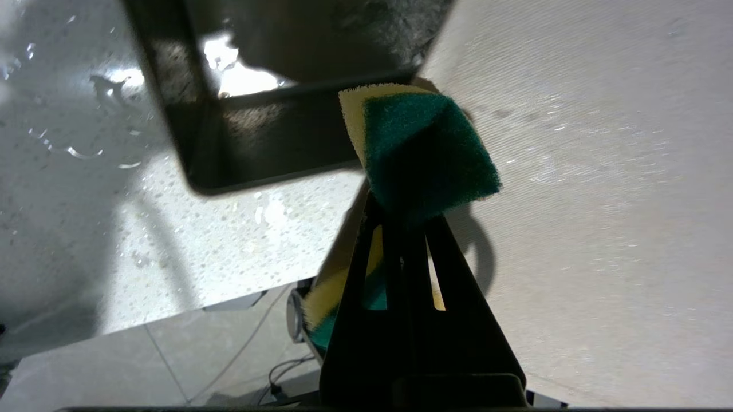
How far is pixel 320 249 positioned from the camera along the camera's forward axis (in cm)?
34.8

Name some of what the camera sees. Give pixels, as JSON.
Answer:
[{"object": "sponge", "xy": [424, 149]}, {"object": "board", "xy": [601, 200]}]
